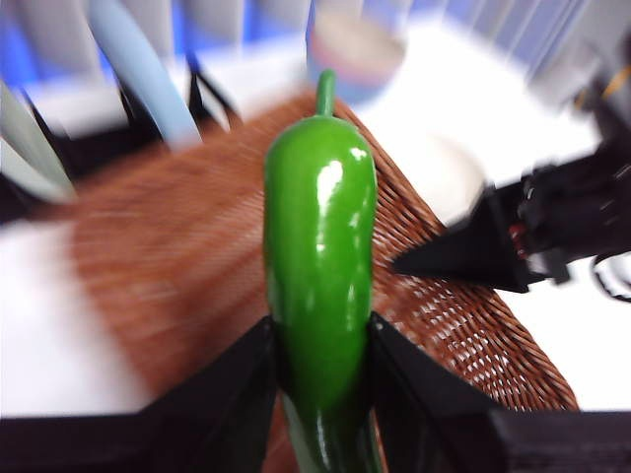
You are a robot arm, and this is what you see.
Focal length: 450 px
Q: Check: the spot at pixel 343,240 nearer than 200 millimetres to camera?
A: yes
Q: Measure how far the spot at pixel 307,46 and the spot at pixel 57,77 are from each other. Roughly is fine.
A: about 337 millimetres
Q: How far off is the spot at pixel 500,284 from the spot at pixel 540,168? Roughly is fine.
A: about 75 millimetres
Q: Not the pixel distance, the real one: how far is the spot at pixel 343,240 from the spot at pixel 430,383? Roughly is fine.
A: about 35 millimetres
